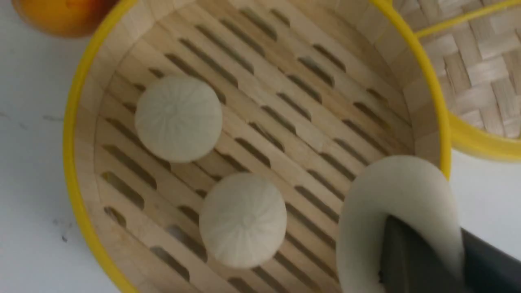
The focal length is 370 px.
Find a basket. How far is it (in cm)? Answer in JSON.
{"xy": [317, 70], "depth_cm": 25.9}
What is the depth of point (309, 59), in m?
0.259
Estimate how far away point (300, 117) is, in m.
0.252
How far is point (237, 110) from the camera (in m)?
0.249
